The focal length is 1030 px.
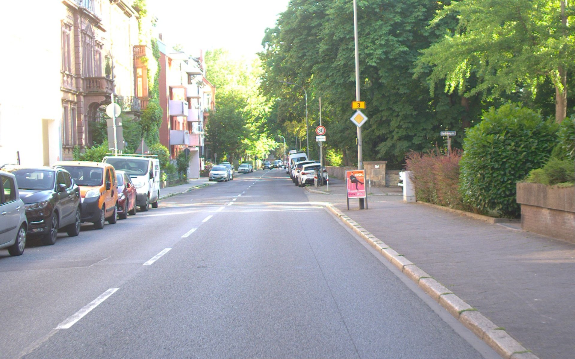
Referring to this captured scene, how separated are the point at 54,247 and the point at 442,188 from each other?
13.8 meters

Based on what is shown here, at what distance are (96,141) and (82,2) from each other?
7.37 m

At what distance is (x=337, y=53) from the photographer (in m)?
58.7

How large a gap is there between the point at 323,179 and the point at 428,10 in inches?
440

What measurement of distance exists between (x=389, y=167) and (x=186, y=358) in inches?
1910

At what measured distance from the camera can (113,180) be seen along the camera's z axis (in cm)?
2673

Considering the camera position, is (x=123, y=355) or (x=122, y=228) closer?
(x=123, y=355)

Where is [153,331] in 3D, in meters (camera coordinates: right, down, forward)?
(-1.19, 1.40, 9.24)

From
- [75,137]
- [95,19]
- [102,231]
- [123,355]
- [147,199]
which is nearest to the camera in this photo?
[123,355]

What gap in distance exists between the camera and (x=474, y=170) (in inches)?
929

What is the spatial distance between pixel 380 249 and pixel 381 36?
3616 cm

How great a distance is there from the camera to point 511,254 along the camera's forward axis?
52.4 feet

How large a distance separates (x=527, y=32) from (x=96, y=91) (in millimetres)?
23674

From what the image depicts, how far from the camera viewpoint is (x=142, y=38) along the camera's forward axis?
7463 centimetres

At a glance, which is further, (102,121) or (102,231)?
(102,121)

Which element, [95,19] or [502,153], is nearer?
[502,153]

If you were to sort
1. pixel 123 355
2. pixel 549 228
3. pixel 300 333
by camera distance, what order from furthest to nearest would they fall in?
1. pixel 549 228
2. pixel 300 333
3. pixel 123 355

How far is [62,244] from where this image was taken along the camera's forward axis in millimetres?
21003

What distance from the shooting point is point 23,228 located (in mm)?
18002

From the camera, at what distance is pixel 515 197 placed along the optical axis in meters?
22.7

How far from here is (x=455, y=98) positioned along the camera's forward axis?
56189mm

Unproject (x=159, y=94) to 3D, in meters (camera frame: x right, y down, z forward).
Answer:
(-9.33, -5.98, 75.87)

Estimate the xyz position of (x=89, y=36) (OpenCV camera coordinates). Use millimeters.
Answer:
(-10208, -7233, 53328)
